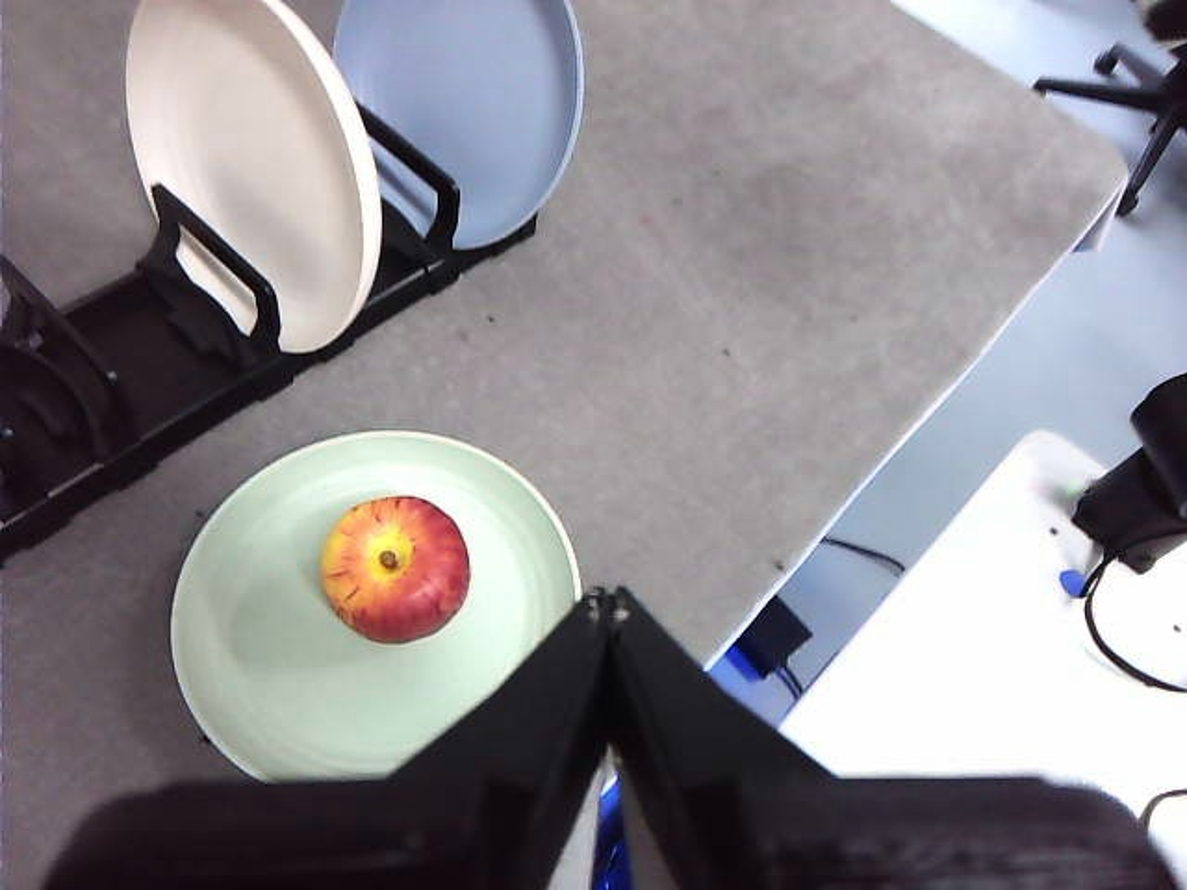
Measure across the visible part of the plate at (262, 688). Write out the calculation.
Actual size ≈ 19.7 cm
Edge pixels: (198, 723), (513, 471)
Size in the image = √((513 - 198)² + (723 - 471)²) = 403 px
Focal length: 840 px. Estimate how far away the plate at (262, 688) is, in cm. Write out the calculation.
Distance from the camera = focal length · actual size / size in the image = 840 · 19.7 / 403 = 41.1 cm
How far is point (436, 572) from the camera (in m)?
0.403
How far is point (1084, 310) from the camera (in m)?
1.910
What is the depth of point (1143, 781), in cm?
47.5
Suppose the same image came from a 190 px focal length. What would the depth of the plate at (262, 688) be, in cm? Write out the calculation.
Distance from the camera = focal length · actual size / size in the image = 190 · 19.7 / 403 = 9.3 cm
